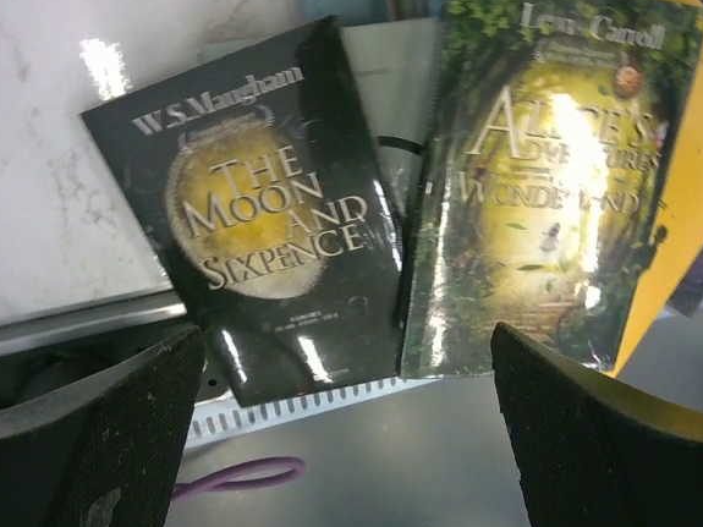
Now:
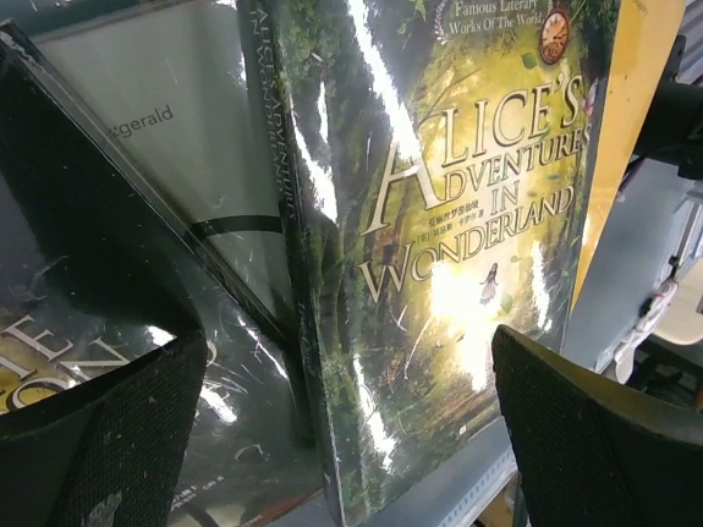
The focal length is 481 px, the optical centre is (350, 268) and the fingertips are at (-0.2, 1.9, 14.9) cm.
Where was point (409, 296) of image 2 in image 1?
[487, 211]
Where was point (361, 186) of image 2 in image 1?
[471, 124]
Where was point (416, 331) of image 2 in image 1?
[487, 241]
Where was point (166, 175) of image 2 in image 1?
[375, 103]
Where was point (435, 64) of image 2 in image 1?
[532, 72]
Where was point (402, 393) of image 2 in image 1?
[467, 282]
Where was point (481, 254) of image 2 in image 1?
[546, 210]
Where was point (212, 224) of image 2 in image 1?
[388, 139]
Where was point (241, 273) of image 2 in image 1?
[393, 176]
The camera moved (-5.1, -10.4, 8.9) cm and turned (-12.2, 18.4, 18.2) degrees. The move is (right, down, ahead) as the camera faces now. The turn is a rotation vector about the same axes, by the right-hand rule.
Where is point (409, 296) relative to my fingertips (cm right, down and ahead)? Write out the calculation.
Match in image 1: (487, 211)
Lens distortion: small
Without the rotation = (487, 211) rotated by (12.2, -18.4, -18.2) degrees = (292, 90)
Shift in y = 90 - 296 = -206 px
Pixels from centre = 90 - 268 = -178 px
Depth = (focal length × move down - pixels from centre × move ahead) / shift = (481 × (-10.4) - (-178) × 8.9) / (-206) = (-5002.4 - (-1584.2)) / (-206) = -3418.2 / (-206) = 16.6 cm
Right of the camera = (x - centre x) × depth / focal length = (409 - 350) × 16.6 / 481 = 2.0 cm
Down from the camera = (y - centre y) × depth / focal length = (296 - 268) × 16.6 / 481 = 1.0 cm
Offset = (right, down, depth) - fingertips = (2.0, 1.0, 16.6) - (-0.2, 1.9, 14.9) = (2.2, -0.9, 1.7) cm
If I closed now, would that point be between the fingertips? no
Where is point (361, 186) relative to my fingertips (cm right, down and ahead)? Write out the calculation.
Match in image 1: (471, 124)
Lens distortion: small
Without the rotation = (471, 124) rotated by (12.2, -18.4, -18.2) degrees = (248, -2)
Shift in y = -2 - 186 = -188 px
Pixels from centre = -2 - 268 = -270 px
Depth = (focal length × move down - pixels from centre × move ahead) / shift = (481 × (-10.4) - (-270) × 8.9) / (-188) = (-5002.4 - (-2403)) / (-188) = -2599.4 / (-188) = 13.8 cm
Right of the camera = (x - centre x) × depth / focal length = (361 - 350) × 13.8 / 481 = 0.3 cm
Down from the camera = (y - centre y) × depth / focal length = (186 - 268) × 13.8 / 481 = -2.4 cm
Offset = (right, down, depth) - fingertips = (0.3, -2.4, 13.8) - (-0.2, 1.9, 14.9) = (0.5, -4.3, -1.1) cm
If I closed now, would that point be between the fingertips? no
